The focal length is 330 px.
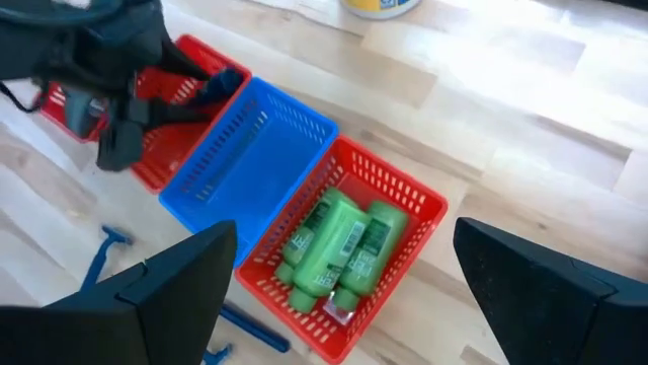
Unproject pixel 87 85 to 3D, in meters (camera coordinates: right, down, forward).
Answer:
(-0.192, -0.078, 0.267)

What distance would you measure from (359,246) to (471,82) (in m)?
0.202

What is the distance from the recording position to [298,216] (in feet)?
1.019

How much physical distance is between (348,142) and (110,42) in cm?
19.6

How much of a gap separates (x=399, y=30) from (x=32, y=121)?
1.668 ft

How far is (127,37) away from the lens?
244 millimetres

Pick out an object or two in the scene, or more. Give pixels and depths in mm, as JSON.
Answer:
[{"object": "green bottles", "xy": [334, 248], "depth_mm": 270}]

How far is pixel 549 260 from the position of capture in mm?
75

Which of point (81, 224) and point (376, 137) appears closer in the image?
point (376, 137)

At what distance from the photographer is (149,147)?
1.296 ft

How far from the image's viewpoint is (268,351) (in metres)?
0.307

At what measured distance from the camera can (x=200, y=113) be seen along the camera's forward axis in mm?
341

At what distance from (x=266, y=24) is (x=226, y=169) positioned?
0.194 m

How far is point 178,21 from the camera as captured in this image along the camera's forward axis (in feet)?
1.468

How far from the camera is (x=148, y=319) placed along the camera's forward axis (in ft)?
0.201

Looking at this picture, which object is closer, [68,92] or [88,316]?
[88,316]

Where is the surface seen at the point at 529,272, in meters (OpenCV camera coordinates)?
(0.047, 0.021, 0.075)

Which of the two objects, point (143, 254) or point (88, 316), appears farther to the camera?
point (143, 254)
